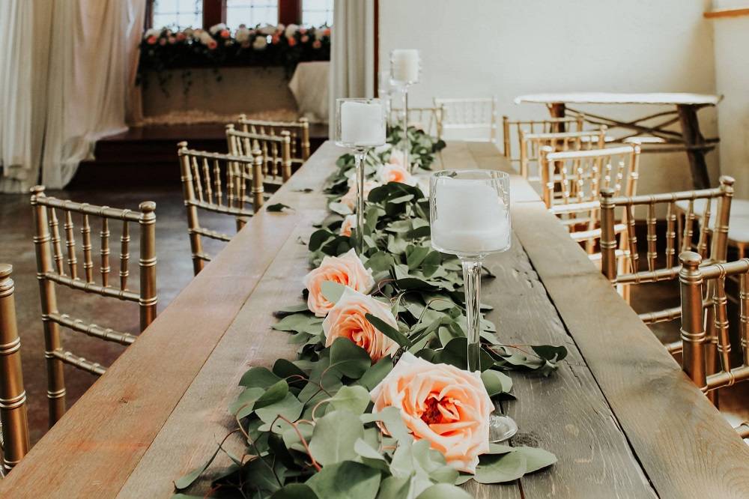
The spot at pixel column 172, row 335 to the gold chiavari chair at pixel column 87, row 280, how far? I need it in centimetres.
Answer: 70.7 centimetres
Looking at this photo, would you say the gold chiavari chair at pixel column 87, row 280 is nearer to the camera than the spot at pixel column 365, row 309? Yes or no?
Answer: no
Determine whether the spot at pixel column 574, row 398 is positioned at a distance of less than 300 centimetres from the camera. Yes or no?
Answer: yes
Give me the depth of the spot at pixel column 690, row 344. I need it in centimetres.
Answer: 201.3 centimetres
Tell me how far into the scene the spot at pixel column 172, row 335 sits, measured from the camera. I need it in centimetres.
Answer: 215.6 centimetres
